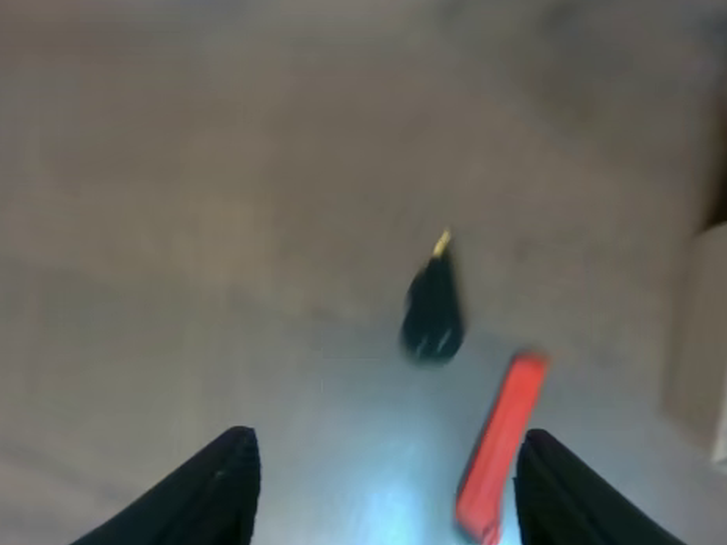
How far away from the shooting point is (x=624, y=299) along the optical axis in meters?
0.36

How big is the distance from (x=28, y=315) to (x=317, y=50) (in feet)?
1.21

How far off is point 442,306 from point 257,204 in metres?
0.18

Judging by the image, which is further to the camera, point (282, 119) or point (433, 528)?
point (282, 119)

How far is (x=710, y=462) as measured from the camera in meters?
0.34

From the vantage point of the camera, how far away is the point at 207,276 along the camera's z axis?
0.45 m

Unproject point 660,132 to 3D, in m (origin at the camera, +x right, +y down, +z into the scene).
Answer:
(0.214, -0.101, 0.356)

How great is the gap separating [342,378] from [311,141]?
19.7cm

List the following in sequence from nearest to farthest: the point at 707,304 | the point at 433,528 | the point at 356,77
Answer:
the point at 707,304 < the point at 433,528 < the point at 356,77

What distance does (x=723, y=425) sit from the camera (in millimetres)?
266

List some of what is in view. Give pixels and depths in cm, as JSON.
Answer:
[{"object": "container", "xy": [718, 337], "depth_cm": 29.4}, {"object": "red cutter", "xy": [499, 450], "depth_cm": 37.0}]

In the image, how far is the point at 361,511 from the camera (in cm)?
40.4

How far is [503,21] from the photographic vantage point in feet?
1.28

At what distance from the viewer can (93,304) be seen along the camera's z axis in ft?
1.57

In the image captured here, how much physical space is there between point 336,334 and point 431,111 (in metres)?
0.19

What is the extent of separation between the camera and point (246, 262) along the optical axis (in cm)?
43.9

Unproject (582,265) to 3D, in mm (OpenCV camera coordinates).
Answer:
(161, -5, 367)

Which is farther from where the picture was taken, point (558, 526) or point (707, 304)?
point (707, 304)
